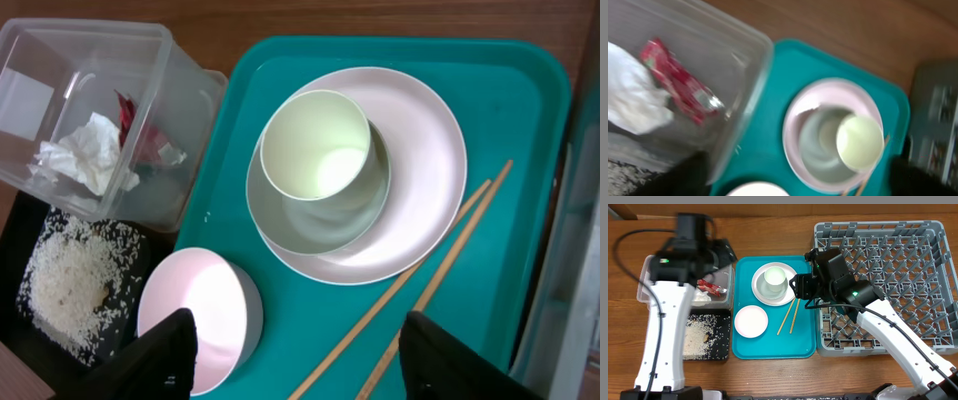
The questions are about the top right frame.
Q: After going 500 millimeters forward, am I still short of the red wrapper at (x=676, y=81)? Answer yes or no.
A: No
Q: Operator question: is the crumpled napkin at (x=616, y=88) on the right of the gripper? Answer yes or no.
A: No
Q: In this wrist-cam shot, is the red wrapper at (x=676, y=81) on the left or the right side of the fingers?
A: left
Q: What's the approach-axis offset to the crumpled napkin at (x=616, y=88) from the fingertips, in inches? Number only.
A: 7.0
